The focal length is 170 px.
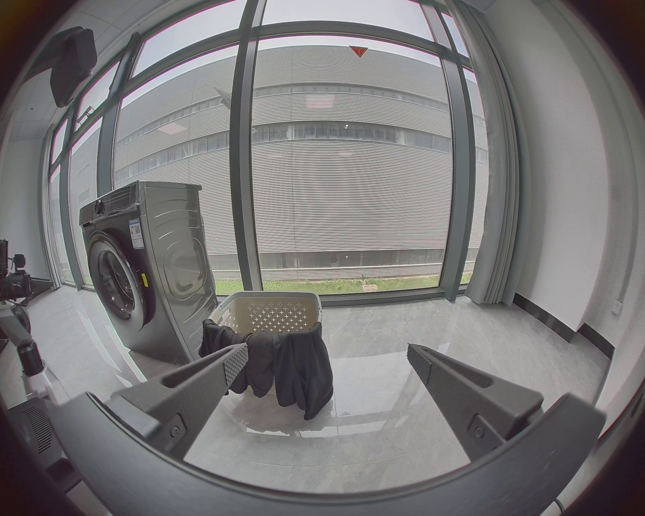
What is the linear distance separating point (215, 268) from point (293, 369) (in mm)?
1023

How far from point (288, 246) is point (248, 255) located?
266 millimetres

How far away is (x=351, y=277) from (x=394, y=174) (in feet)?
2.51

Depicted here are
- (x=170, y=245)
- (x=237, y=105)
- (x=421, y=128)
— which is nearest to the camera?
(x=170, y=245)

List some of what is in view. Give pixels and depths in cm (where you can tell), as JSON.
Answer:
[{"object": "clothes", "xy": [289, 369], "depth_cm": 44.9}, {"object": "basket", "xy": [269, 309], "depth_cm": 71.1}, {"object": "grey front-loading washing machine", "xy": [150, 262]}]

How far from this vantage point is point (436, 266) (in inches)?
48.90

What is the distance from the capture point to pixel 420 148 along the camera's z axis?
972 mm

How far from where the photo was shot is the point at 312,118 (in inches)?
35.04

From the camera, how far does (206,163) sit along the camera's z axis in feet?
3.07

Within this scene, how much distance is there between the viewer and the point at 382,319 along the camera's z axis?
103.4 cm

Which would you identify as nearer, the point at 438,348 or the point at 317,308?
the point at 317,308

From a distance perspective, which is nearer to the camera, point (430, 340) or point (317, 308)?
point (317, 308)

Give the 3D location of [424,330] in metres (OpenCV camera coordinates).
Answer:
(0.603, 0.427, 0.895)

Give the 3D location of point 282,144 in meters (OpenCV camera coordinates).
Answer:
(-0.246, -0.697, 0.939)

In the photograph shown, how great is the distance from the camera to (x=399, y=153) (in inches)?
38.68

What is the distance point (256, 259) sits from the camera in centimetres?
112.8

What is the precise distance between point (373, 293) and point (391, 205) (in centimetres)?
64.1

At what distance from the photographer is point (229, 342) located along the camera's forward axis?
43.7cm
